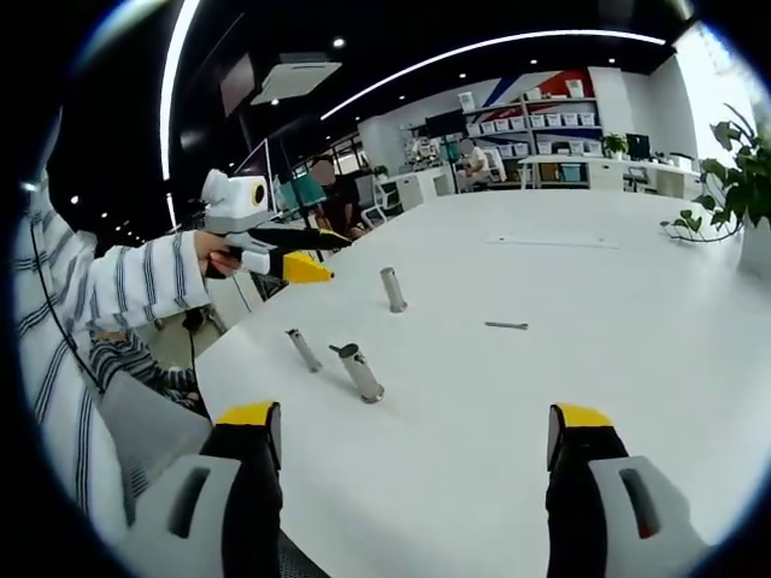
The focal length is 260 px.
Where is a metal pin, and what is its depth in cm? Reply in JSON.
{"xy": [389, 276], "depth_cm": 35.2}
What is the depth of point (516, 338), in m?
0.261
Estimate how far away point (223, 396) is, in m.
0.299
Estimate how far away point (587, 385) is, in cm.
17.6
